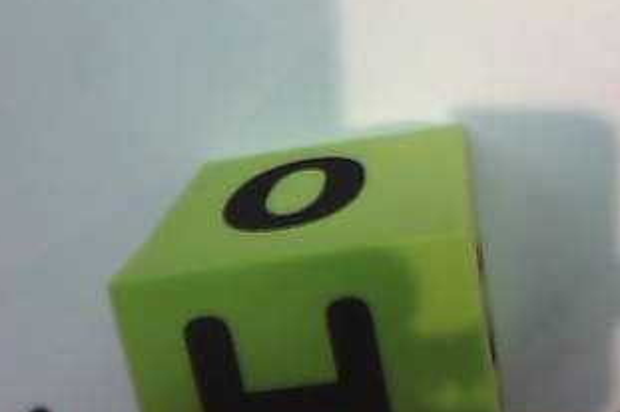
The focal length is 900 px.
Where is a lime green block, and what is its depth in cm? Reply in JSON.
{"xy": [304, 313], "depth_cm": 12.0}
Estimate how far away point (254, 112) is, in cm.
16.9
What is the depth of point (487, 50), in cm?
16.3
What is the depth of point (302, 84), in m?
0.167
